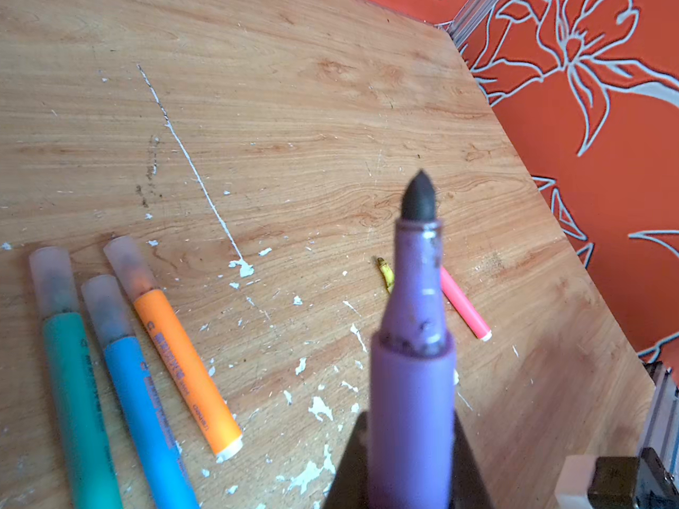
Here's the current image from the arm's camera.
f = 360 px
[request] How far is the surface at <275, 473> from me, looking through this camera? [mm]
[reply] 233 mm
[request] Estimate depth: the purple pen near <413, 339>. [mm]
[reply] 56 mm
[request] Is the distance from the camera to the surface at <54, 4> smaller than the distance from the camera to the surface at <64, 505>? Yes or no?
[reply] no
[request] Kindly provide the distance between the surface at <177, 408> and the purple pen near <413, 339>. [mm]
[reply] 206 mm
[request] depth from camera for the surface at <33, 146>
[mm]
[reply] 246 mm
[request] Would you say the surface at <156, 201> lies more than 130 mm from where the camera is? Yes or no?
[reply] yes
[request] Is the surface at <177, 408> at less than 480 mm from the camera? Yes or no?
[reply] yes
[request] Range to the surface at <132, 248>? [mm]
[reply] 235 mm
